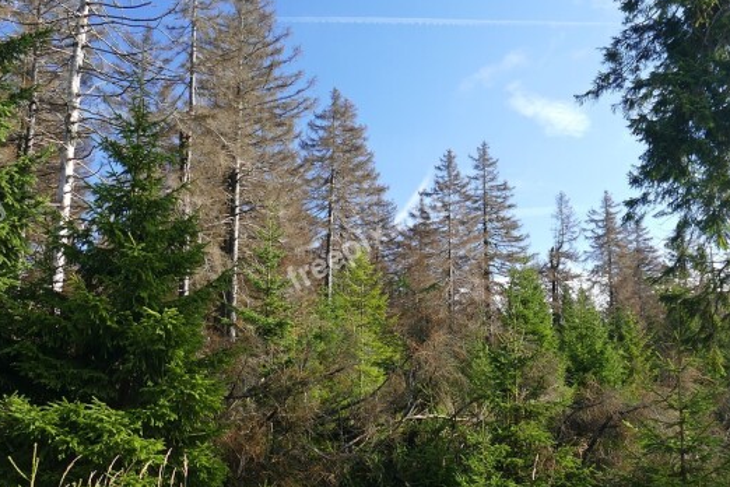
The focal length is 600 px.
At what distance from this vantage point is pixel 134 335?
7379 mm

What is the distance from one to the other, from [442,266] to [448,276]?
2.26 feet

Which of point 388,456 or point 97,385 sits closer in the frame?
point 97,385

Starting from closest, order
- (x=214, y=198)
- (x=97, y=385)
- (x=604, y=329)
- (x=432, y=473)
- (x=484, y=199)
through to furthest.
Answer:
(x=97, y=385) → (x=432, y=473) → (x=214, y=198) → (x=604, y=329) → (x=484, y=199)

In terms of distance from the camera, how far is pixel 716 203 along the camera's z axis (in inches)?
348

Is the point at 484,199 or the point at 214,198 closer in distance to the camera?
the point at 214,198

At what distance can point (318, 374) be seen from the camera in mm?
10051

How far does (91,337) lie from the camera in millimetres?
7617

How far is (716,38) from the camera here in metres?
9.33

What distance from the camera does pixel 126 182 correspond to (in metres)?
8.11

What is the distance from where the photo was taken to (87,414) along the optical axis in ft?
22.2

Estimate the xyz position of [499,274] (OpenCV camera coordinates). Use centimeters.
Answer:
(665, 158, 2927)

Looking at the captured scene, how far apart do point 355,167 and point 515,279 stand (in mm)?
11288

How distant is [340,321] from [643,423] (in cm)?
869

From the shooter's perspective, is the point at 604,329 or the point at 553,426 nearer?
the point at 553,426

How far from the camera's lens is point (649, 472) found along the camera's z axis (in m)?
7.47

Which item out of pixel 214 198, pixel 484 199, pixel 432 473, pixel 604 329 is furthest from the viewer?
pixel 484 199

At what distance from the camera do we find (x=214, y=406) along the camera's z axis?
24.7 feet

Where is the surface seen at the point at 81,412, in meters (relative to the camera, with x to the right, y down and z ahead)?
(-3.11, 1.87, 6.71)

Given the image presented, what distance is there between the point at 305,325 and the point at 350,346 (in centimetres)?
158

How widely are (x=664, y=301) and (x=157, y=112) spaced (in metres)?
11.4

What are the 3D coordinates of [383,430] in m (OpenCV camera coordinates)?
(0.31, 3.01, 9.52)

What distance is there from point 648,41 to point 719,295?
4648 mm
